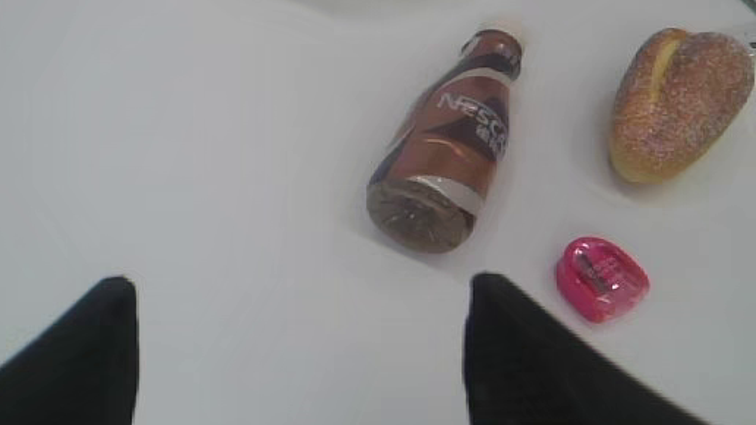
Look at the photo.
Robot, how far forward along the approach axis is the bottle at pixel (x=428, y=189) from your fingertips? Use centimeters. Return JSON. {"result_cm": 21.8}
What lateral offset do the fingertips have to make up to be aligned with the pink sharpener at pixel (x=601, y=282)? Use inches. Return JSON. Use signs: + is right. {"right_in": 6.0}
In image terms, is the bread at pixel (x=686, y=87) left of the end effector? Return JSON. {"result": false}
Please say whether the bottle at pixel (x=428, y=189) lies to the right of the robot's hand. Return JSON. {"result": true}
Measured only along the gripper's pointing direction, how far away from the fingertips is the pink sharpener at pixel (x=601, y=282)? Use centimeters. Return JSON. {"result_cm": 21.4}
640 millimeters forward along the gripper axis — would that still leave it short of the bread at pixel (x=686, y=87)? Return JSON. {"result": false}
